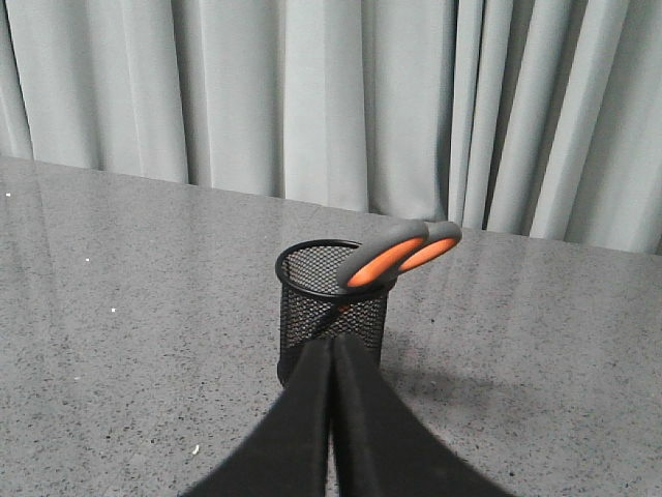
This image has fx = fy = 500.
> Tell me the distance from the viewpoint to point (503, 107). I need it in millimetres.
688 millimetres
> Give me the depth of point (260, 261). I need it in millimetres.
577 millimetres
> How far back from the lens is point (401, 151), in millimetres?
742 millimetres
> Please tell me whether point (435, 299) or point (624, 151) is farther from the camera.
point (624, 151)
